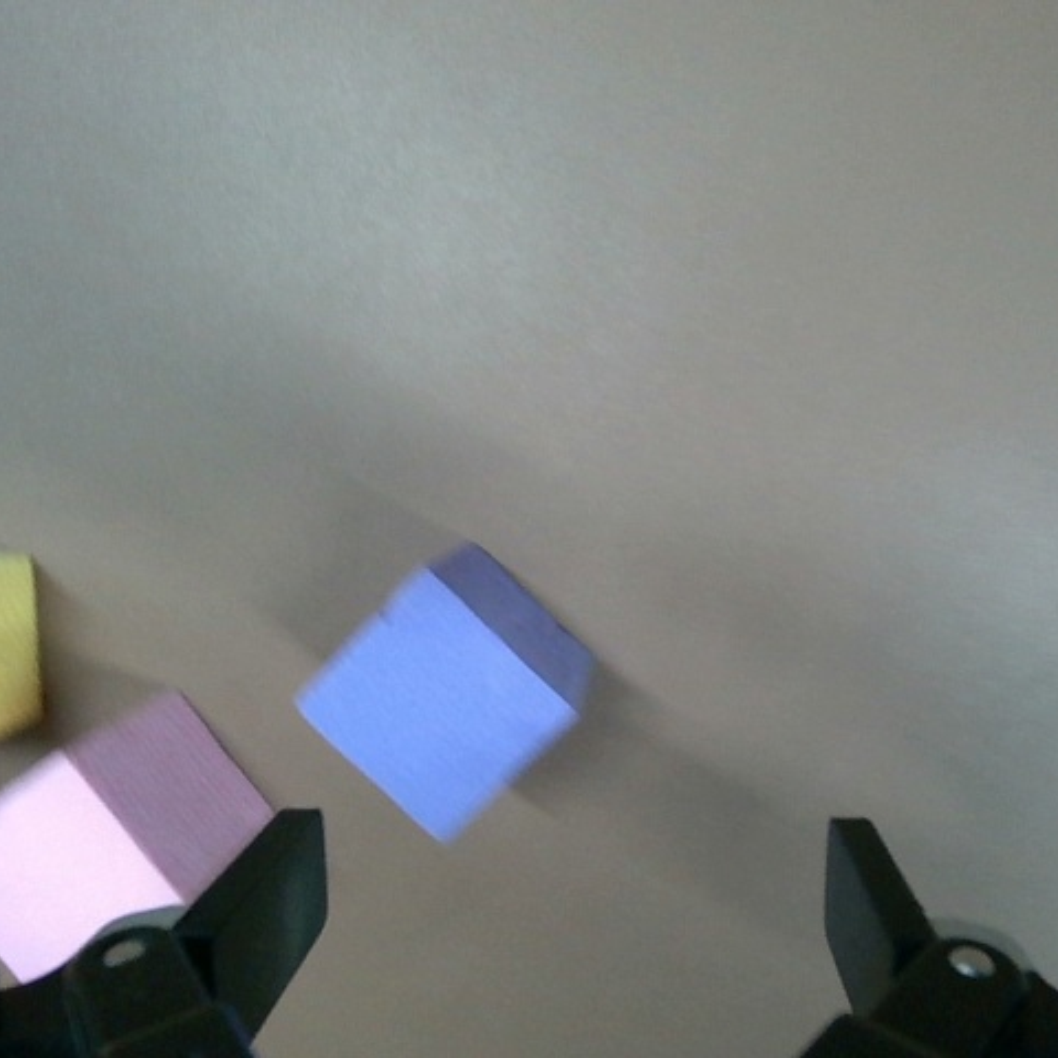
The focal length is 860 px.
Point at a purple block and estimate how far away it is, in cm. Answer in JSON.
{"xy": [446, 695], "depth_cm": 24.7}
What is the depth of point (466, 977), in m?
0.327
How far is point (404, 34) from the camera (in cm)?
27.5
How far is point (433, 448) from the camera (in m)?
0.296
